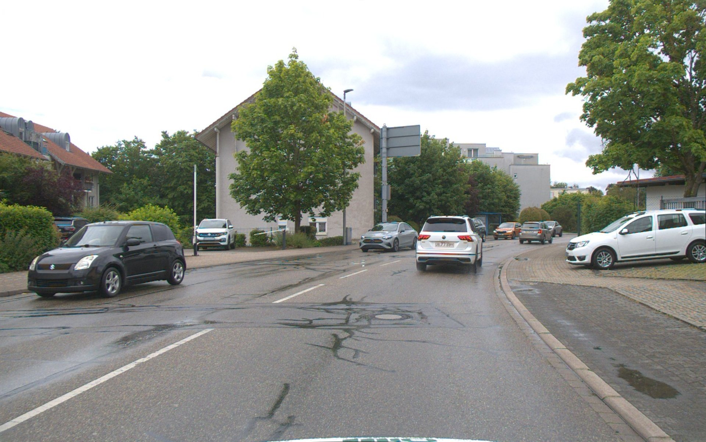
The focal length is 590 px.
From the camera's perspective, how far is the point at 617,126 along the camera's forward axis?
23070 mm

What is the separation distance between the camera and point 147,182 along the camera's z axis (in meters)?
74.7

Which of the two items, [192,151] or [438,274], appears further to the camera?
[192,151]

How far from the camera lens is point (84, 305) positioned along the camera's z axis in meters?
10.8

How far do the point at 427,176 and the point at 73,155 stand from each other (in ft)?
135

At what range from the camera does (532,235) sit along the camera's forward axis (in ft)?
129

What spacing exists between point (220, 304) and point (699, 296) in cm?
866

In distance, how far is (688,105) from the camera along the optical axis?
24784mm

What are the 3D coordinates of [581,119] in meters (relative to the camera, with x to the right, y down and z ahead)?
(8.88, -3.70, 23.66)

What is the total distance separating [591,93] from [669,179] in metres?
9.86

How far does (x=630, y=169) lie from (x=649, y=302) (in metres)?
13.8

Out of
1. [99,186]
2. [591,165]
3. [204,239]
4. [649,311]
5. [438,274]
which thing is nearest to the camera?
[649,311]

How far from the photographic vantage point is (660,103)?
69.4 ft

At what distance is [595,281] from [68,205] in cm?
3091

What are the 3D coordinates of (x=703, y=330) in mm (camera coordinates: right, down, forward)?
(4628, 1442, 7956)

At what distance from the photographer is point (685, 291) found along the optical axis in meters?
11.5

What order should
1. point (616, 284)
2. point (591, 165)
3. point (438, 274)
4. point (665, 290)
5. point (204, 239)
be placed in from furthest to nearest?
point (204, 239) → point (591, 165) → point (438, 274) → point (616, 284) → point (665, 290)

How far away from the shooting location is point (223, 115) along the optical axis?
43640mm

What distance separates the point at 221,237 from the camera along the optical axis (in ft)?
95.8

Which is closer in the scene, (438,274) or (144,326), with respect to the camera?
(144,326)

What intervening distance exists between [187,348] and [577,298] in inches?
312

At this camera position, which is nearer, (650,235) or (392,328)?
(392,328)

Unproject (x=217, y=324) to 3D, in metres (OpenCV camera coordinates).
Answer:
(-2.00, 1.45, 8.42)
